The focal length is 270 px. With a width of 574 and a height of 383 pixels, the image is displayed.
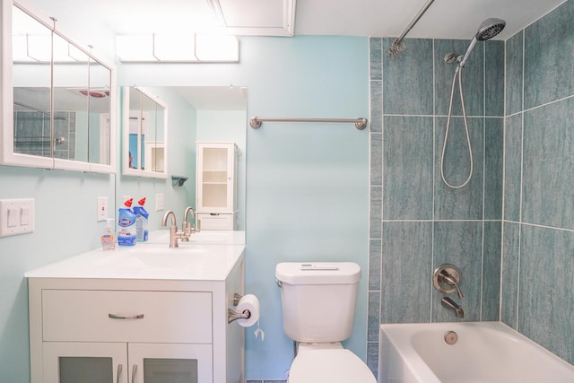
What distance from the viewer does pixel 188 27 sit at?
1.49 meters

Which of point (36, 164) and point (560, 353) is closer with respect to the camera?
point (36, 164)

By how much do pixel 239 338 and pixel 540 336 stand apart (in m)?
1.52

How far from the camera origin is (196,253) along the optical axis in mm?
1433

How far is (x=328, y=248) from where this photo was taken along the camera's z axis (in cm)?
155

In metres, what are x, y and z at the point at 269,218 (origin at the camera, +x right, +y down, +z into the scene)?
(-0.10, 0.16, 1.55)

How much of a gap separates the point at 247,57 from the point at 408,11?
86cm

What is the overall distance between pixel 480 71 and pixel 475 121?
289mm

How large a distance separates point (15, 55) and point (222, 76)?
86 cm

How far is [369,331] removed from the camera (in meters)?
1.55

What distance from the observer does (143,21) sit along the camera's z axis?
145cm

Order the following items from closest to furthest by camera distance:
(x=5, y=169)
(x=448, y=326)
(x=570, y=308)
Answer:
(x=5, y=169) < (x=570, y=308) < (x=448, y=326)

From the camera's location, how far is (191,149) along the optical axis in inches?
59.6

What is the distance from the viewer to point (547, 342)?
4.25 ft

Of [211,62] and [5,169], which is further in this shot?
[211,62]

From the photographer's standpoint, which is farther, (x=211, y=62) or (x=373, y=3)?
(x=211, y=62)

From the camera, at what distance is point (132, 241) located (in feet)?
4.89

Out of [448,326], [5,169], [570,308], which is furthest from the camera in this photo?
[448,326]

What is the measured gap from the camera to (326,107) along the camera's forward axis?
1.54 m

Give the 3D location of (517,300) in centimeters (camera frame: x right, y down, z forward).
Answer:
(125, 59, 145)

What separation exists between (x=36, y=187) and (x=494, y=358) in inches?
91.4

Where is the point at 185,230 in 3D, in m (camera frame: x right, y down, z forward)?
(-0.58, 0.22, 1.52)

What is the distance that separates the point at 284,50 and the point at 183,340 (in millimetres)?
1503
